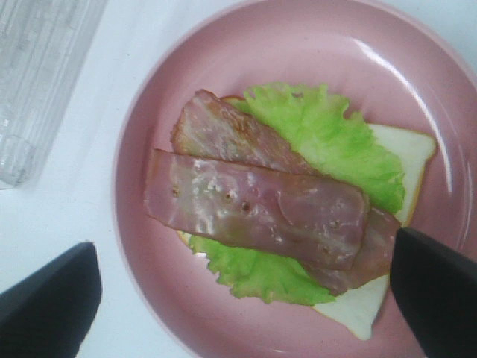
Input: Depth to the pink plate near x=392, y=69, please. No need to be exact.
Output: 21 cm
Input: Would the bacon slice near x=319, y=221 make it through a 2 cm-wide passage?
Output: No
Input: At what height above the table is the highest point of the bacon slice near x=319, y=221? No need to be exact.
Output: 4 cm
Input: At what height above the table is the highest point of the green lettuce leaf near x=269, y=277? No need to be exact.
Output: 3 cm
